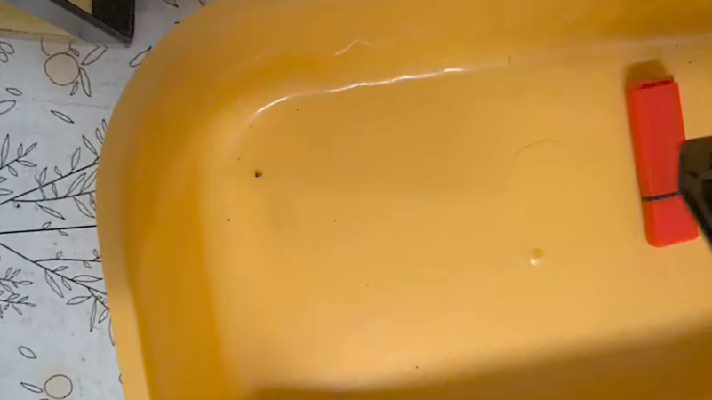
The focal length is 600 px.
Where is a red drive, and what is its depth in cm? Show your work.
Pixel: (654, 99)
Endpoints: (650, 81), (673, 243)
Size in the image = sqrt((673 - 650)**2 + (243 - 81)**2) = 164 px
Physical size ~ 5.4 cm
Distance from the camera = focal length * physical size / size in the image = 600 * 5.4 / 164 = 19.8 cm
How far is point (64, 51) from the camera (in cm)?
18.8
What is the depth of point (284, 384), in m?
0.202
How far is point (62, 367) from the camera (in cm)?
19.7
